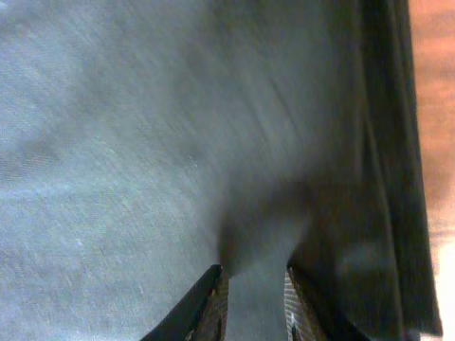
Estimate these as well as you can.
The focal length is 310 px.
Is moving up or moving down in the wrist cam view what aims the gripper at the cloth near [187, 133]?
up

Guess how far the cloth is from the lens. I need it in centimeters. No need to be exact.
about 9 cm

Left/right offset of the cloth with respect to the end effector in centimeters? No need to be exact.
left by 2 cm

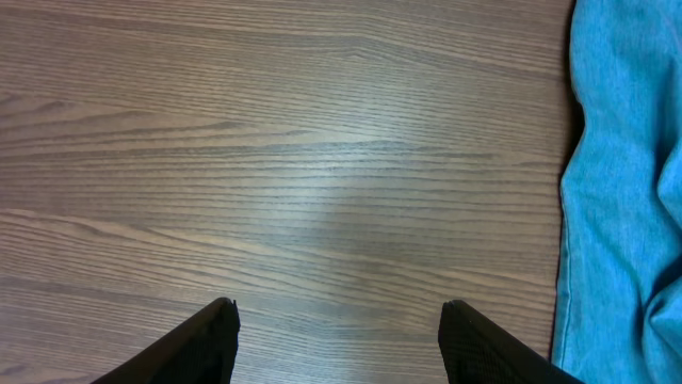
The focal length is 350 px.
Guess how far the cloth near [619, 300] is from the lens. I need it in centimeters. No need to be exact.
about 34 cm

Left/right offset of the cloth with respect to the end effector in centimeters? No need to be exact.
right by 28 cm

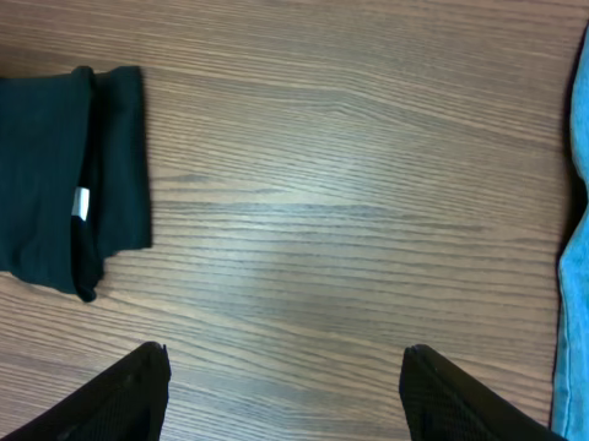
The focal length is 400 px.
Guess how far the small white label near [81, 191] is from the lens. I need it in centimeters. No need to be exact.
about 35 cm

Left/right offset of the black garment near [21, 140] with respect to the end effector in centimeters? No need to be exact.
left by 24 cm

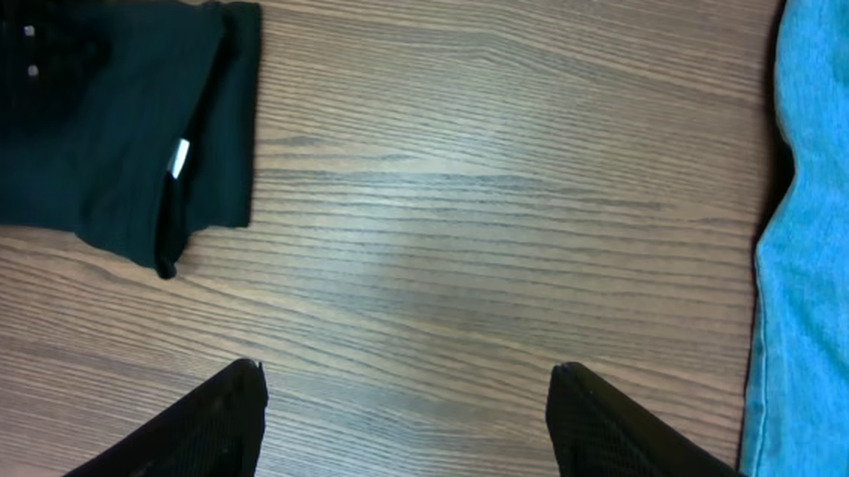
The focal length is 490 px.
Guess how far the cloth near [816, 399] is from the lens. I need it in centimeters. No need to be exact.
about 34 cm

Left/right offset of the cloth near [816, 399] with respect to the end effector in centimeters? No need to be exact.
right by 29 cm

